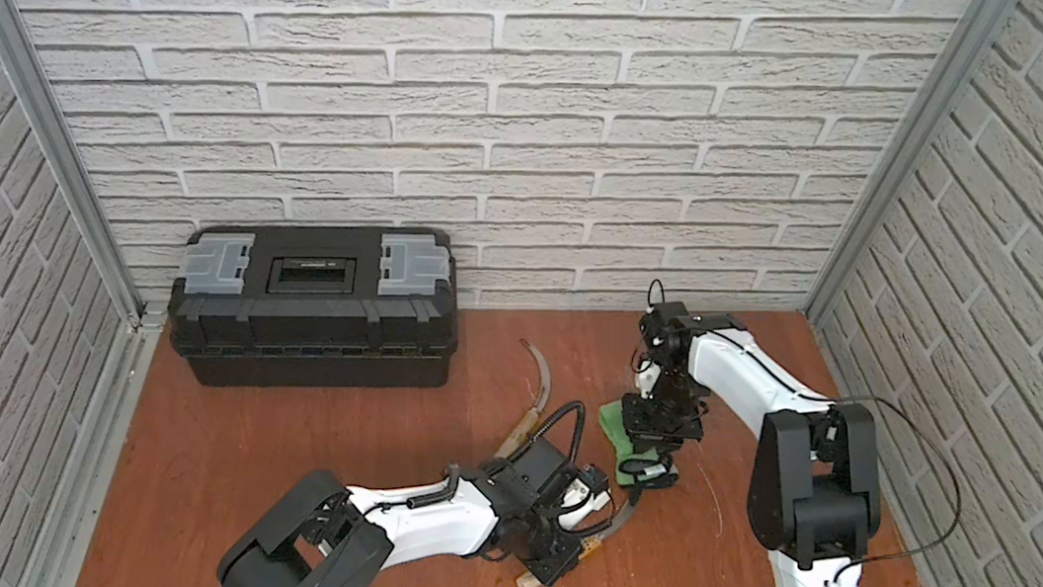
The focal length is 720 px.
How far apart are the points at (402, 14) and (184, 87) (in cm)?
31.4
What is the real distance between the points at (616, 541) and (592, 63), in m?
0.64
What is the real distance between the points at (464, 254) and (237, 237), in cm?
36.3
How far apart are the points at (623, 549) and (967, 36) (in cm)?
76.9
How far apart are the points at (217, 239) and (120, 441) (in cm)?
33.8
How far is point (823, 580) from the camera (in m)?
0.63
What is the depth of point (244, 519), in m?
0.99
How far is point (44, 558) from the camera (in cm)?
99.3
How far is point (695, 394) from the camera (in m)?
0.88
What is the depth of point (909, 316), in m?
1.03
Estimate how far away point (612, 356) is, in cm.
117.5
